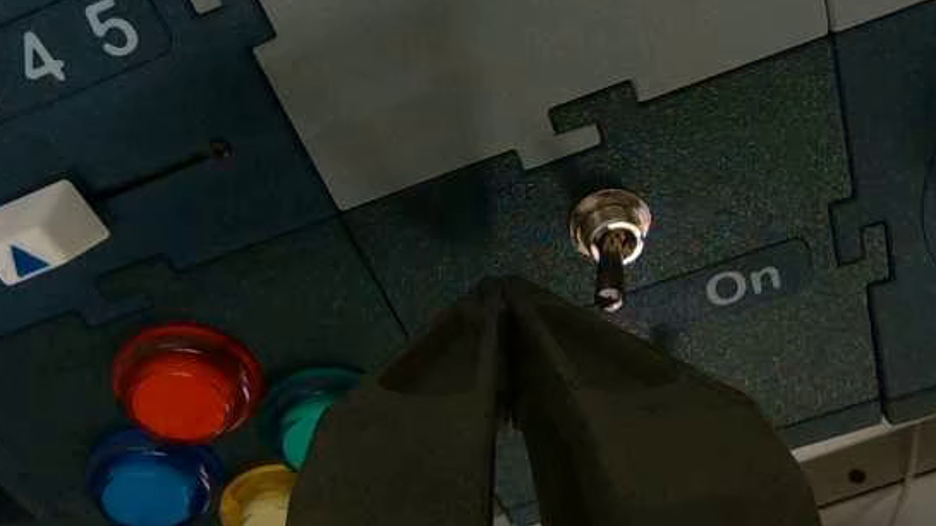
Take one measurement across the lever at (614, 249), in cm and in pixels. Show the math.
Real size ~ 1.4 cm
Edges: (571, 235), (638, 257)
Apparent size = sqrt((638 - 571)**2 + (257 - 235)**2) = 71 px
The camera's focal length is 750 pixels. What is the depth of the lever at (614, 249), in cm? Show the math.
Depth = focal length * real size / apparent size = 750 * 1.4 / 71 = 14.8 cm
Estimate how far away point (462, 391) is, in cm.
9.0
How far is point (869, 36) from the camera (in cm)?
13.7
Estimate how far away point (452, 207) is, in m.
0.148
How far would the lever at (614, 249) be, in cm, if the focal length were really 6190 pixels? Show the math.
Depth = focal length * real size / apparent size = 6190 * 1.4 / 71 = 122.1 cm
